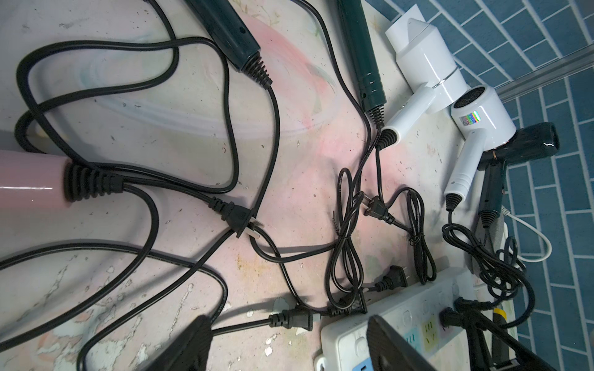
Query: Which direction, left or right, do you sweep the white power strip at column 409, row 309 to get it farther from the gripper, as the camera sees it?
[A] right [B] left
Result: [A] right
Query: In the camera view, which side of the white power strip at column 409, row 309, left or right, faces toward the gripper?
[A] left [B] right
Result: [A] left
Query: To hold on to the black plug at column 394, row 280 with a single half-width crop, which side should I cut away, left or right?
[A] left [B] right
Result: [A] left
